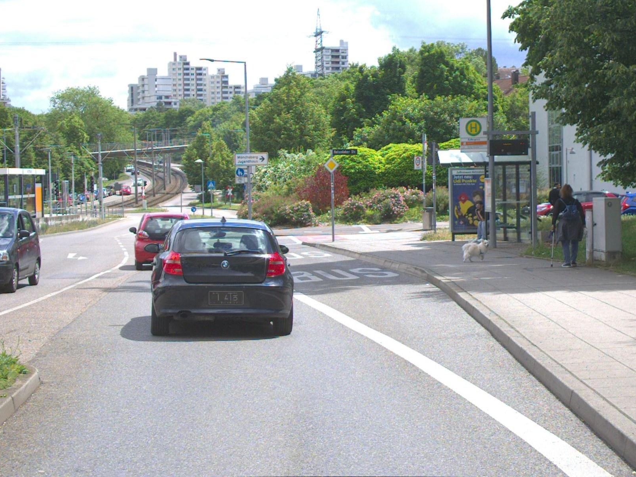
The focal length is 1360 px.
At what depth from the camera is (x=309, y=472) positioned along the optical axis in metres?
8.03

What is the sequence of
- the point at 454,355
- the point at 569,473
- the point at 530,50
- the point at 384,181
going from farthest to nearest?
the point at 384,181 > the point at 530,50 > the point at 454,355 > the point at 569,473

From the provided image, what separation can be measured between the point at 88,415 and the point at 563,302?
32.7 feet

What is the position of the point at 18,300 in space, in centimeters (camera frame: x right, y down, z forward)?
(-518, 106, 2362)

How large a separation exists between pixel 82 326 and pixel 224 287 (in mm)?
3442

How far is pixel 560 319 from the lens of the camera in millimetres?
16282

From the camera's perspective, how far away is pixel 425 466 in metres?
8.32

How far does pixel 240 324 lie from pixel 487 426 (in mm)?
6922

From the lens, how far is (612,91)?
77.9 ft

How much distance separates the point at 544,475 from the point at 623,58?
17.2 m

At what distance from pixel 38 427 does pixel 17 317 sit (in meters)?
10.3

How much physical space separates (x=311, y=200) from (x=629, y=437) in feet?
196

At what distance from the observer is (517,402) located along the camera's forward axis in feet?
35.6

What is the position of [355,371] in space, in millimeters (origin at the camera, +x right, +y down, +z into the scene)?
(358, 1262, 12992)

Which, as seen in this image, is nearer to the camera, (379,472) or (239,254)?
(379,472)

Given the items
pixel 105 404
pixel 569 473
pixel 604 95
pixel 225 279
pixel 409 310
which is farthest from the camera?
pixel 604 95

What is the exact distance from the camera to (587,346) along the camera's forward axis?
13.4 m

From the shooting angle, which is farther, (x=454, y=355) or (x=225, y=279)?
(x=225, y=279)

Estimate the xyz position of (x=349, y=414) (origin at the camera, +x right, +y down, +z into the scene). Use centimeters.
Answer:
(24, 132, 1027)

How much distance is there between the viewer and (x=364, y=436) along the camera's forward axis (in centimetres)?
919

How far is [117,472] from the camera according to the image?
806cm

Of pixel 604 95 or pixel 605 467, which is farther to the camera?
pixel 604 95

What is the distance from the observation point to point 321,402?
10.8m
